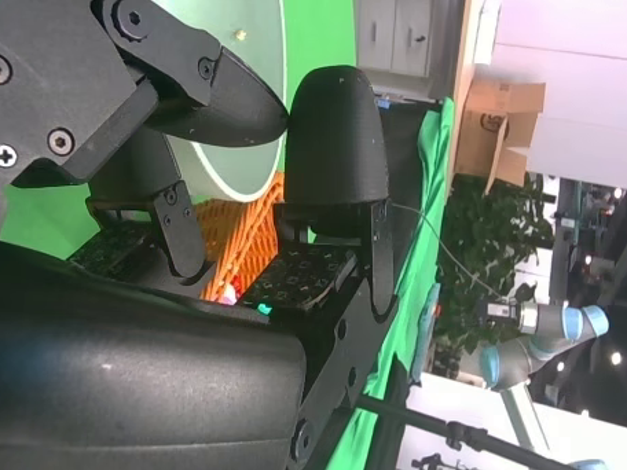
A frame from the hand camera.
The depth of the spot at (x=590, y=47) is 2.2 m.
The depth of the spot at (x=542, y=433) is 1.6 m.
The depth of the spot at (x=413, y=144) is 1.3 m.
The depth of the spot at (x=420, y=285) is 1.5 m.
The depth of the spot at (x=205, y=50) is 0.1 m.
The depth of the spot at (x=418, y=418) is 0.9 m.
